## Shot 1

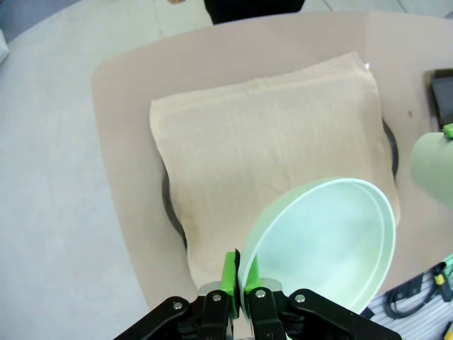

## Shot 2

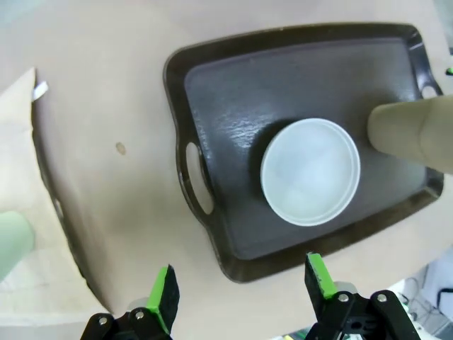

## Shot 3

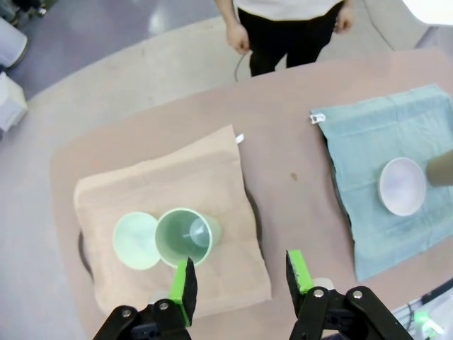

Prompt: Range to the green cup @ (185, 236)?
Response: It's roughly 18.8 in from the lens.

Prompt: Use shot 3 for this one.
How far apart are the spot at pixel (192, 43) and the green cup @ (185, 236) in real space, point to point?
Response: I get 56.4 in.

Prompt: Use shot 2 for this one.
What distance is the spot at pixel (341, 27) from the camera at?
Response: Close to 11.5 in.

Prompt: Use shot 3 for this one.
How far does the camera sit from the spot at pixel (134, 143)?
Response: 21.3 in or so.

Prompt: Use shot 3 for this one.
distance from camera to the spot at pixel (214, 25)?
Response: Estimated at 60.5 in.

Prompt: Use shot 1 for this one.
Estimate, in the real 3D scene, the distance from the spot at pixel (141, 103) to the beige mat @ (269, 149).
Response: Estimated: 9.4 in.

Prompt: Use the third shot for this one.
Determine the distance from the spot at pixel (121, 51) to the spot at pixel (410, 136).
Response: Best guess: 68.2 in.

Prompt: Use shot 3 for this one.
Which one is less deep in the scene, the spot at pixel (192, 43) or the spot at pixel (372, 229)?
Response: Going with the spot at pixel (372, 229).

